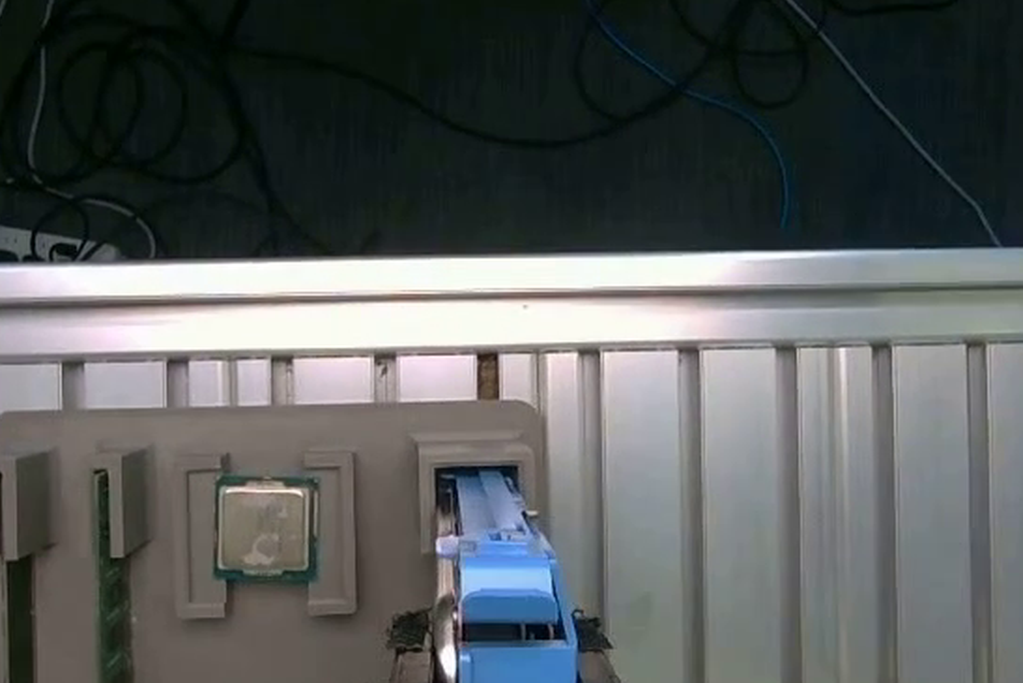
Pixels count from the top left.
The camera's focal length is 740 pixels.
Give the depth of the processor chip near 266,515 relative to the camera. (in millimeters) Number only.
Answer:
263
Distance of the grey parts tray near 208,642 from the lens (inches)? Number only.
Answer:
10.8
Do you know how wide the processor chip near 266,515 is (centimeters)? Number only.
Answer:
3.5
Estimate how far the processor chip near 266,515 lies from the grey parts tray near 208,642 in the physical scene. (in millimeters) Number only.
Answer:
57
